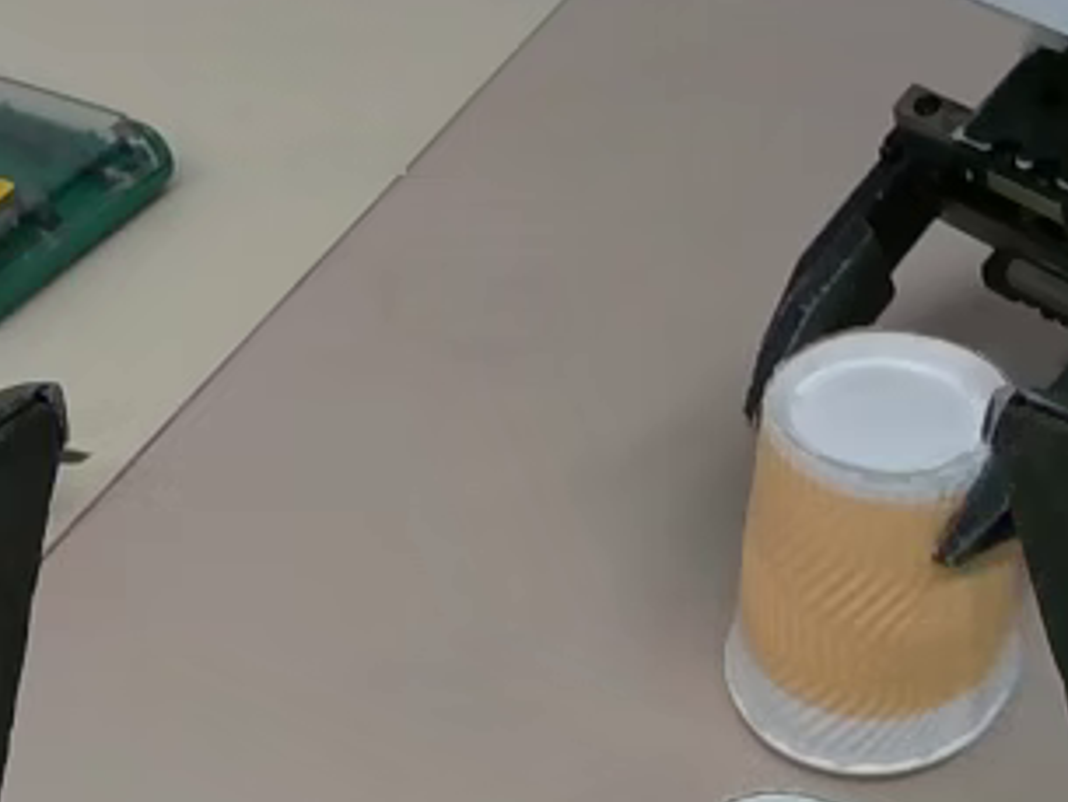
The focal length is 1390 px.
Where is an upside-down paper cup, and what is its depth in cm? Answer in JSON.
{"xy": [880, 548], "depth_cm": 28.3}
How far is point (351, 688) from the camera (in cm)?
34.0
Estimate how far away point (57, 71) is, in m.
0.61
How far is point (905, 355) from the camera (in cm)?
29.5
